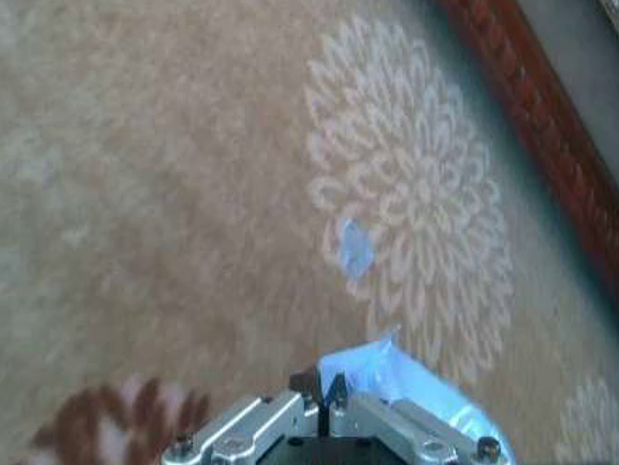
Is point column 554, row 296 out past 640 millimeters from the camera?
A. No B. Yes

B

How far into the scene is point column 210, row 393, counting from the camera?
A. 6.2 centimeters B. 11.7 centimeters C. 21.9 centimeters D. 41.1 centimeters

D

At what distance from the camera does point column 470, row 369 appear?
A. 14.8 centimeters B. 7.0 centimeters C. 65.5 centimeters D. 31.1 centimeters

C

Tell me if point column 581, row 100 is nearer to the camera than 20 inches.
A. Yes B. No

B

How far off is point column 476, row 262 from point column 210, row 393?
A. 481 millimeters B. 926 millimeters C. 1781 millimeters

A

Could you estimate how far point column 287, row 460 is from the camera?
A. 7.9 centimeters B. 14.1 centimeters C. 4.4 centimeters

B

